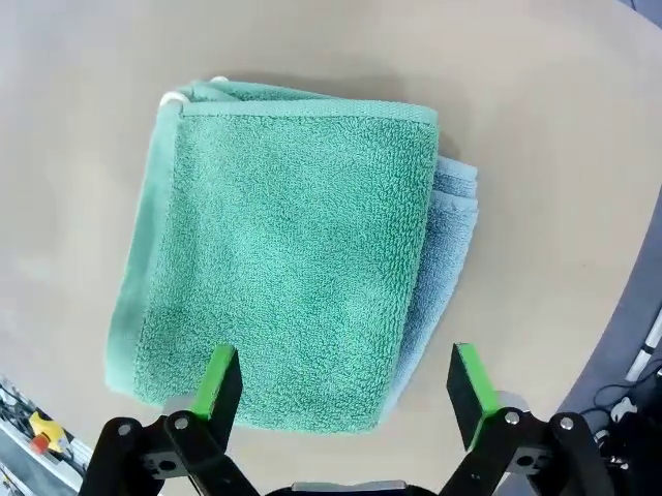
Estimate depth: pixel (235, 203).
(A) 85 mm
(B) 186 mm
B
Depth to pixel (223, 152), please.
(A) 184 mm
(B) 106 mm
A
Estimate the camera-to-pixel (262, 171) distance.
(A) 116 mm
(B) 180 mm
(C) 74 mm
B
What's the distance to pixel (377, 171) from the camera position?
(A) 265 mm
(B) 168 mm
B
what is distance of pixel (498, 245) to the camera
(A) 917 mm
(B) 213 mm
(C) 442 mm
B
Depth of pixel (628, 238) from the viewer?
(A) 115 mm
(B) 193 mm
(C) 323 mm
B
